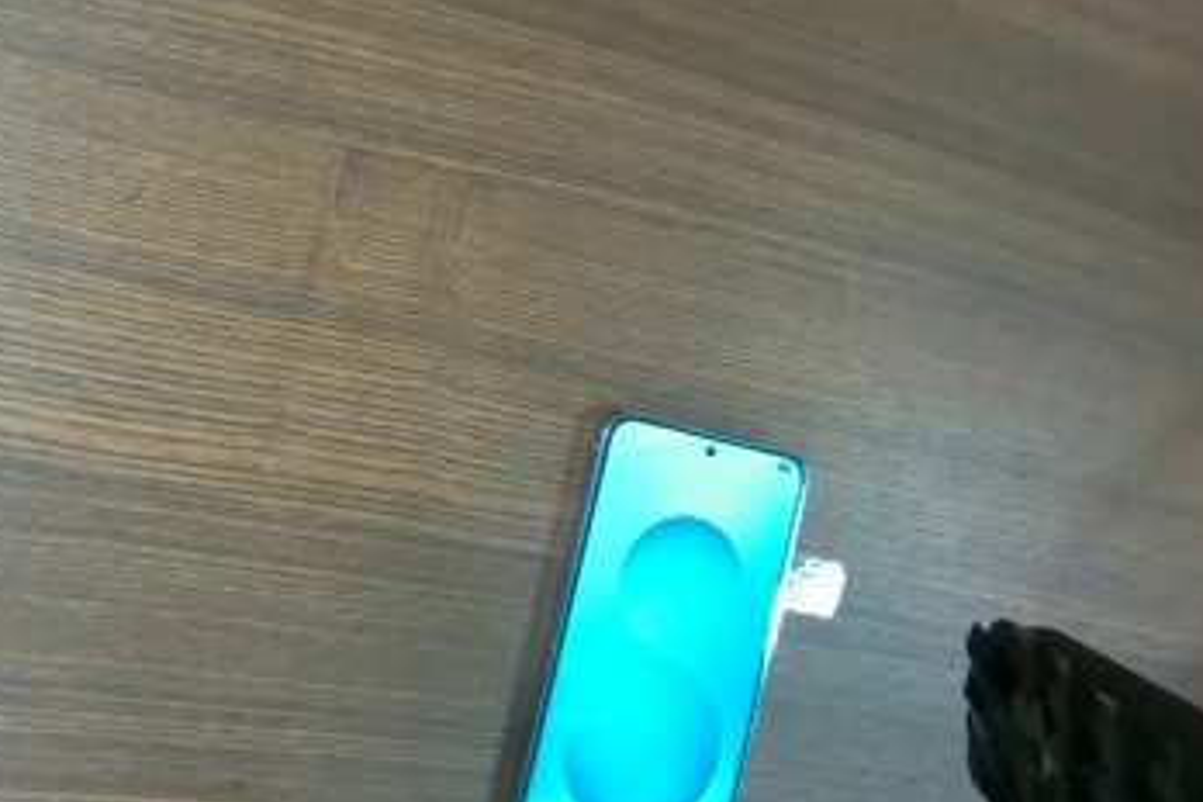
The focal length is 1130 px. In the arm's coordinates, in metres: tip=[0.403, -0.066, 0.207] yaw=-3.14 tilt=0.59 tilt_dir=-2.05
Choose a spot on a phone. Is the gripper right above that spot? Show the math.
Phone: at (668, 634)
Where the gripper would land: (230, 444)
Gap right in the picture ≈ 0.130 m
Gap up in the picture ≈ -0.058 m
Picture right, in the arm's axes = (cos(yaw), sin(yaw)) = (cos(-3.14), sin(-3.14)) = (-1.000, -0.002)
Picture up, in the arm's axes = (-sin(yaw), cos(yaw)) = (0.002, -1.000)
Move = gap right · picture right + gap up · picture up = 0.130 · (-1.000, -0.002) + (-0.058) · (0.002, -1.000) = (-0.130, 0.058) m
New position = tip + move = (0.403, -0.066) + (-0.130, 0.058) = (0.273, -0.008) m
Distance to move = √((-0.130)² + 0.058²) = 0.142 m
Lined up (within 0.02 m)? 0.142 ≥ 0.02, so no
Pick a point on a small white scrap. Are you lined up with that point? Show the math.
Small white scrap: at (814, 582)
Where the gripper would land: (230, 444)
Gap right in the picture ≈ 0.186 m
Gap up in the picture ≈ -0.048 m
Picture right, in the arm's axes = (cos(yaw), sin(yaw)) = (cos(-3.14), sin(-3.14)) = (-1.000, -0.002)
Picture up, in the arm's axes = (-sin(yaw), cos(yaw)) = (0.002, -1.000)
Move = gap right · picture right + gap up · picture up = 0.186 · (-1.000, -0.002) + (-0.048) · (0.002, -1.000) = (-0.186, 0.048) m
New position = tip + move = (0.403, -0.066) + (-0.186, 0.048) = (0.217, -0.018) m
Distance to move = √((-0.186)² + 0.048²) = 0.192 m
Lined up (within 0.02 m)? 0.192 ≥ 0.02, so no
